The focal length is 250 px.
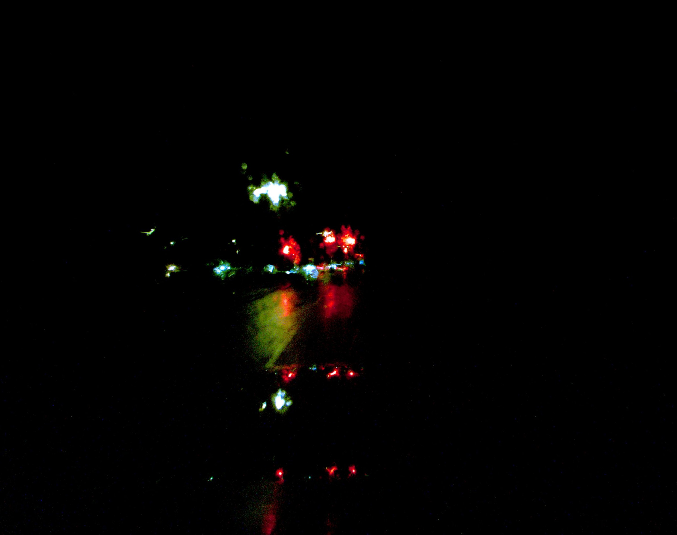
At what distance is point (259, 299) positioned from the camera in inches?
449

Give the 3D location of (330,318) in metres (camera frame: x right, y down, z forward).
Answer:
(-0.37, 1.52, 7.49)

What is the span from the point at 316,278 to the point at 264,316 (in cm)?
4875

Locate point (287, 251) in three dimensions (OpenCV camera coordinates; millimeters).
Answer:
(-7602, -1960, 34699)

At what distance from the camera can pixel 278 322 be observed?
22.3ft

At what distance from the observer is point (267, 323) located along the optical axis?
6.77 metres

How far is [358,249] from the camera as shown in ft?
153

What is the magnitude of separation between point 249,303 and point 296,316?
12.4ft

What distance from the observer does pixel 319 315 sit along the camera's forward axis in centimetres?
766

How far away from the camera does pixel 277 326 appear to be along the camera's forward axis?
639 centimetres

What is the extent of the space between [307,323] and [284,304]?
3296 millimetres

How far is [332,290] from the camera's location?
620 inches

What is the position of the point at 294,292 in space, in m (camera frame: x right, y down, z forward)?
(-2.78, 1.49, 14.51)

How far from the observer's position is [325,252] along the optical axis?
56.4m

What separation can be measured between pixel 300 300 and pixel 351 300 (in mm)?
2258

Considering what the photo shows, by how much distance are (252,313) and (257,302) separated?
2416 millimetres

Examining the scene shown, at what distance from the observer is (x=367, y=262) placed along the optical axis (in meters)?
46.5
